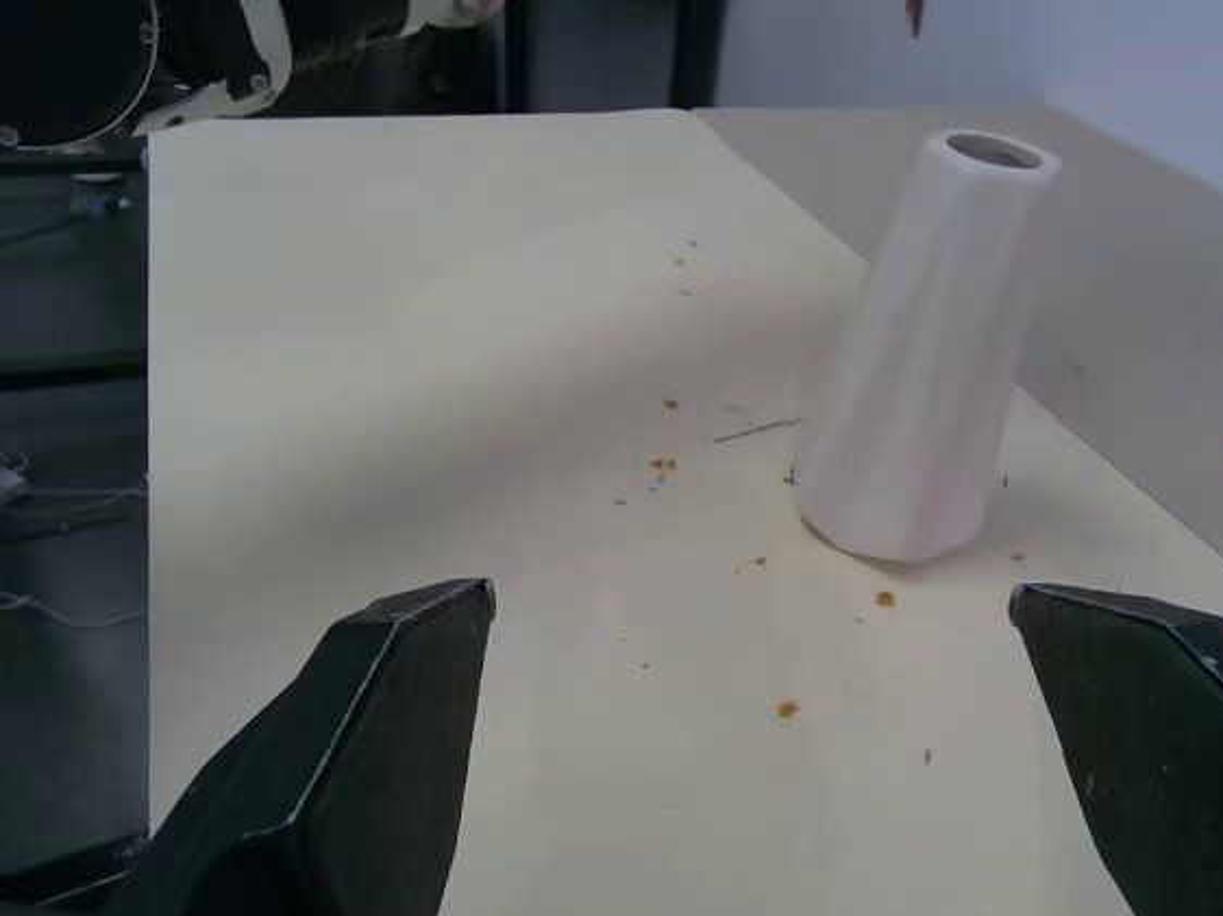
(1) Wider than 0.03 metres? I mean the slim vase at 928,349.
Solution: Yes.
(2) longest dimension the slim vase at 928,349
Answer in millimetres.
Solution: 149 millimetres.
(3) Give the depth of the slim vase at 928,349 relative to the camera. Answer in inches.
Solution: 11.0 inches.
